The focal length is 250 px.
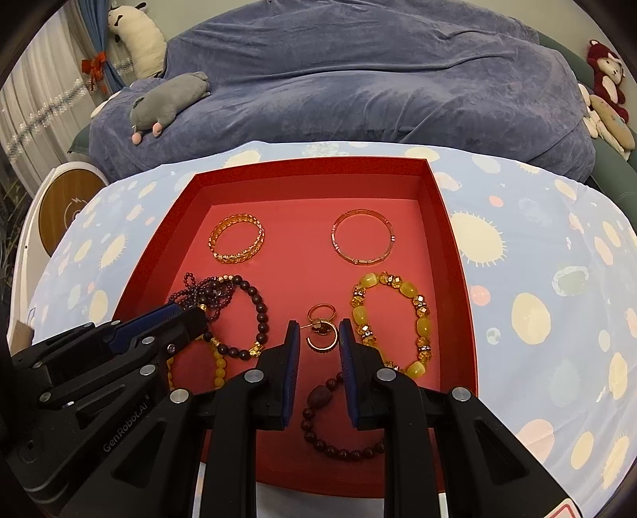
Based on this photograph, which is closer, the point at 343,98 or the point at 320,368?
the point at 320,368

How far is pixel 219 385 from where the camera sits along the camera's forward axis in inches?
5.82

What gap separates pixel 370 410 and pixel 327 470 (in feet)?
0.30

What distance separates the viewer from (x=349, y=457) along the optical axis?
116mm

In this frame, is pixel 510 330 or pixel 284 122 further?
pixel 284 122

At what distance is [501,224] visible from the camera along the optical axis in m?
0.20

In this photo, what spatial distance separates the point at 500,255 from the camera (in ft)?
0.60

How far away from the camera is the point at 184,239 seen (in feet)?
0.74

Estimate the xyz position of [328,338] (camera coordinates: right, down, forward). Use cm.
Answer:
(0.6, 4.8, 16.5)

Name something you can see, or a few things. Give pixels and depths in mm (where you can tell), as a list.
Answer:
- pale blue spotted cloth (549, 287)
- gold cuff (237, 238): 231 mm
- red tray (446, 223): 151 mm
- dark red bracelet (330, 422)
- dark stone (322, 330): 167 mm
- thin pink bangle (363, 242)

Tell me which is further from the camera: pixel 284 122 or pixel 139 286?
pixel 284 122

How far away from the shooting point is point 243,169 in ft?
0.74

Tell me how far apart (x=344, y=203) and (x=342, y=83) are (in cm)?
68.5

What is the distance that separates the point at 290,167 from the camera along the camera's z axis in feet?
0.73

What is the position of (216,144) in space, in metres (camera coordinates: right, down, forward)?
(-0.353, -0.419, 0.715)

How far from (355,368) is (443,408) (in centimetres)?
3.6

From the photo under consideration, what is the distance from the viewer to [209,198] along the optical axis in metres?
0.26

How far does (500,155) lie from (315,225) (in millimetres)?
749
